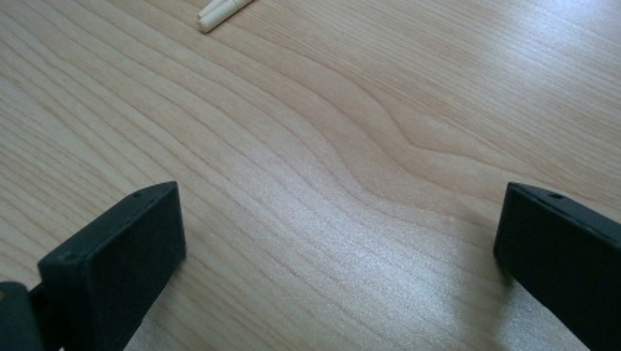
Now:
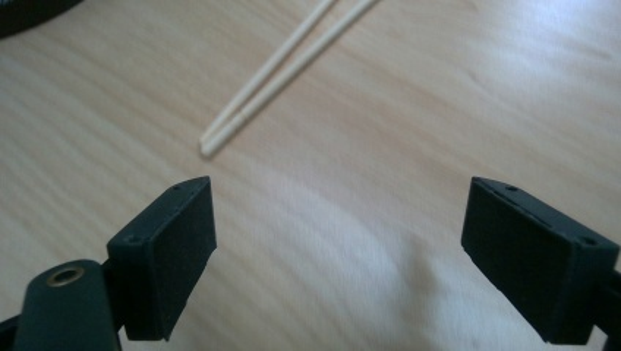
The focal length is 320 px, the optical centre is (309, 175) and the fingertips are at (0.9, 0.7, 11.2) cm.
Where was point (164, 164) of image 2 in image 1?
[163, 36]
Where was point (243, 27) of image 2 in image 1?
out of view
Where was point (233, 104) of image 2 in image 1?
out of view
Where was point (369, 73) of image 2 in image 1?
out of view
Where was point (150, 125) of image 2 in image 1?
[149, 4]
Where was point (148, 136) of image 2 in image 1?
[147, 14]
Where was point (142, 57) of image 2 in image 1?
out of view
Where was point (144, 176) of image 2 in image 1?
[141, 46]
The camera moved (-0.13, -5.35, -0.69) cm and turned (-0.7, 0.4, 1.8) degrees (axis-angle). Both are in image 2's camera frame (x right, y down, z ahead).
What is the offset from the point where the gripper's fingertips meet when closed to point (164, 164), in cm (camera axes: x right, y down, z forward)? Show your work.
In image 1: (163, 36)
Lens distortion: small
With the camera's turn undone = (163, 36) rotated by (0.7, -0.4, -1.8) degrees = (155, 36)
Parallax in y = 36 − 164 = -128 px
Pixels from centre = 36 − 175 = -139 px
Depth = (focal length × move down − pixels from centre × move ahead) ÷ parallax = (320 × (-5.35) − (-139) × (-0.69)) ÷ (-128) = (-1712 − 95.91) ÷ (-128) = -1807.91 ÷ (-128) = 14.1 cm
Right of the camera = (x − centre x) × depth ÷ focal length = (164 − 309) × 14.1 ÷ 320 = -6.4 cm
Down from the camera = (y − centre y) × depth ÷ focal length = (164 − 175) × 14.1 ÷ 320 = -0.5 cm
Offset = (right, down, depth) − fingertips = (-6.4, -0.5, 14.1) − (0.9, 0.7, 11.2) = (-7.3, -1.2, 2.9) cm
Would the fingertips close on that exact spot? no
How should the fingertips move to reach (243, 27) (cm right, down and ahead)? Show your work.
In image 1: out of view, so can't triangulate
Estimated depth ≈ 17.7 cm
Right of the camera = (x − centre x) × depth ÷ focal length = (243 − 309) × 17.7 ÷ 320 = -3.7 cm
Down from the camera = (y − centre y) × depth ÷ focal length = (27 − 175) × 17.7 ÷ 320 = -8.2 cm
Offset = (right, down, depth) − fingertips = (-3.7, -8.2, 17.7) − (0.9, 0.7, 11.2) = (-4.6, -8.9, 6.5) cm
Would the fingertips close on that exact spot? no
